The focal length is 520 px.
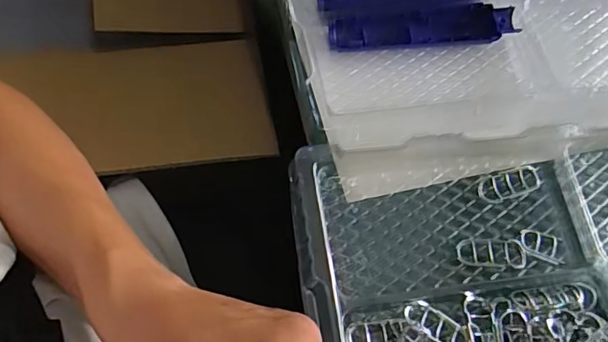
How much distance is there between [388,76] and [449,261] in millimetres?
169

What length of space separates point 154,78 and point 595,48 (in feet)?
1.718

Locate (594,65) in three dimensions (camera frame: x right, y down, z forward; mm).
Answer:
(265, -97, 483)

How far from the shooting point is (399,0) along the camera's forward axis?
18.86 inches

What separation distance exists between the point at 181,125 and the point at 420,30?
15.66 inches

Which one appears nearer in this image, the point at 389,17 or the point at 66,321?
the point at 66,321

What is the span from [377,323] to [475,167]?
0.153 m

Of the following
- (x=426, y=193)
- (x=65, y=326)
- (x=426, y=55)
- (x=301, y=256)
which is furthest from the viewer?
(x=426, y=55)

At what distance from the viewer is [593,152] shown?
44.8cm

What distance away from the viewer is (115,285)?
270mm

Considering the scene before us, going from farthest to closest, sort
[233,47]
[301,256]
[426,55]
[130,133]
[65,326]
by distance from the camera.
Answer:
[130,133] → [233,47] → [426,55] → [301,256] → [65,326]

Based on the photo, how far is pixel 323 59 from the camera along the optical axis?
0.465 meters

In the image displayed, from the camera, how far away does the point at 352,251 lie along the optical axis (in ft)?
1.279

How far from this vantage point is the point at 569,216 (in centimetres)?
42.6

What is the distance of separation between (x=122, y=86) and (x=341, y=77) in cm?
38.7

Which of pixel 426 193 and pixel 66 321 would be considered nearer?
pixel 66 321

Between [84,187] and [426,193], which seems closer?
[84,187]

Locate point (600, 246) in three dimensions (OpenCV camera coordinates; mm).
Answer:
(235, 59, 417)

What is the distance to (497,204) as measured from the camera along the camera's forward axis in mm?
417

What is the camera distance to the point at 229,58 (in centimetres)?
67.4

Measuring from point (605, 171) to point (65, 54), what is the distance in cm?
64.5

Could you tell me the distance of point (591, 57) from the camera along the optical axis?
0.486m

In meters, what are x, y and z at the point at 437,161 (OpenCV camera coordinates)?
(0.107, -0.007, 0.423)
